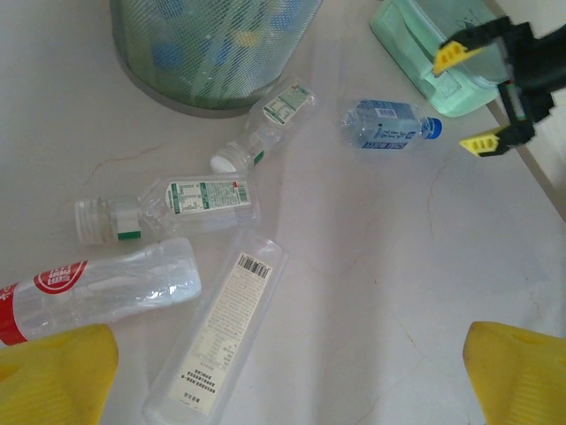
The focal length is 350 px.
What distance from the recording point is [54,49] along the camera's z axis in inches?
15.62

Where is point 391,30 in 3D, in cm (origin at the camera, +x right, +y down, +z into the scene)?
(19.2, -32.3, 61.4)

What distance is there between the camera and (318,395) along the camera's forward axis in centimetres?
33.8

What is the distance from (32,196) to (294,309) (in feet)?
0.91

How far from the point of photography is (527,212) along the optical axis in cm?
58.8

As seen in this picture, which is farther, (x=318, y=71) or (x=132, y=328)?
(x=318, y=71)

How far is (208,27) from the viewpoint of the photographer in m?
0.31

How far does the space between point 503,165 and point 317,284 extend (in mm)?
459

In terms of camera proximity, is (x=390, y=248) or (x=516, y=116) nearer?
(x=516, y=116)

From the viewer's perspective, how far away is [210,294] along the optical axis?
29.3 cm

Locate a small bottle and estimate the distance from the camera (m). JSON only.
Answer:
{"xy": [265, 124], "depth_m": 0.389}

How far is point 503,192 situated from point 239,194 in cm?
48.9

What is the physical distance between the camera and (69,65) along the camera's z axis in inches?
15.54

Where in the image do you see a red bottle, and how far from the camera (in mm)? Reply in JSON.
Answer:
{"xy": [106, 292], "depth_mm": 264}

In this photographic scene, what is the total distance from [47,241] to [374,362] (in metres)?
0.34

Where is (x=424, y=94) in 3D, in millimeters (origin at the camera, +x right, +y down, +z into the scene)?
(250, -208, 612)

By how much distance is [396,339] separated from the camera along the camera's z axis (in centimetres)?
39.4

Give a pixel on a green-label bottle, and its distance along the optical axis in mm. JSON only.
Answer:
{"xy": [190, 199], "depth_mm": 313}

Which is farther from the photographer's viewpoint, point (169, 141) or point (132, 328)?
point (169, 141)

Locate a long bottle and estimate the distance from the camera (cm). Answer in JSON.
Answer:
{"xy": [221, 332], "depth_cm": 27.6}

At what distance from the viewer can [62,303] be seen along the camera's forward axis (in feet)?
0.83
